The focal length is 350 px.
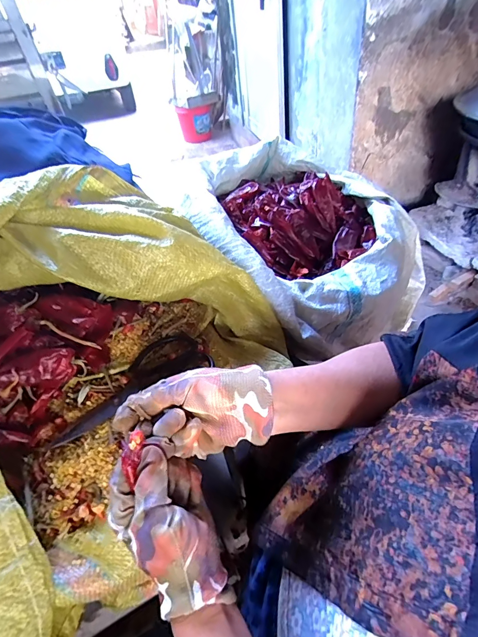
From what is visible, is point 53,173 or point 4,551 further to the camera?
point 53,173

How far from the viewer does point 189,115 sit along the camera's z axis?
2.25 meters

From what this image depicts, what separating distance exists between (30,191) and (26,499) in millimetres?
319

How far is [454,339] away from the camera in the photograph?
29.4cm

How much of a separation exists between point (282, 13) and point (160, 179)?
55.92 inches

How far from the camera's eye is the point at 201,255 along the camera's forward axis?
0.45 metres

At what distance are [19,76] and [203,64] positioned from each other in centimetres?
170.7

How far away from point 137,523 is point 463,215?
64.19 inches

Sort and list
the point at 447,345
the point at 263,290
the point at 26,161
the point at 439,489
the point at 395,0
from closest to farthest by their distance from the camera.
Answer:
the point at 439,489 < the point at 447,345 < the point at 263,290 < the point at 26,161 < the point at 395,0

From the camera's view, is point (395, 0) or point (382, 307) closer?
point (382, 307)

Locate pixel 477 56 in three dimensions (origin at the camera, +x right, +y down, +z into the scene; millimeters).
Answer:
(1042, -1147, 1439)

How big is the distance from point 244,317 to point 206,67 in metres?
2.55

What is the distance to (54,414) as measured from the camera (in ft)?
1.39

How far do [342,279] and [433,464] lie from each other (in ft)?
1.22

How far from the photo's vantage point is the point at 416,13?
97.2cm

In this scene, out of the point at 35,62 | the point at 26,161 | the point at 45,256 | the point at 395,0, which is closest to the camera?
the point at 45,256

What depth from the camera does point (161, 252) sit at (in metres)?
0.42

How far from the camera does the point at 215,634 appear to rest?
0.26 m

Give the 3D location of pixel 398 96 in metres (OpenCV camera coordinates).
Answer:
(0.597, -0.835, 1.252)

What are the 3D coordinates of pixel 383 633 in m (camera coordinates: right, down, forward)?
(0.084, 0.182, 0.211)

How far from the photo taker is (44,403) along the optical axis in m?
0.40

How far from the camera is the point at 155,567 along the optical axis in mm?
264

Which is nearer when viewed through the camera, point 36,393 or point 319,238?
point 36,393
